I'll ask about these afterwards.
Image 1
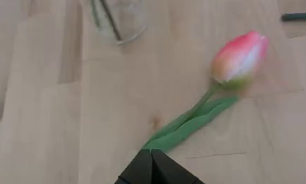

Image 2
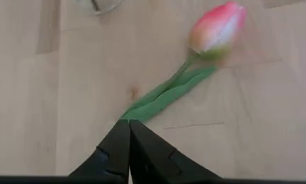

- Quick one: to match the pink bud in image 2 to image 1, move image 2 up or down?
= down
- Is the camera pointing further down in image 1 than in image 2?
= no
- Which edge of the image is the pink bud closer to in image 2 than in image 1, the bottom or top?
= top
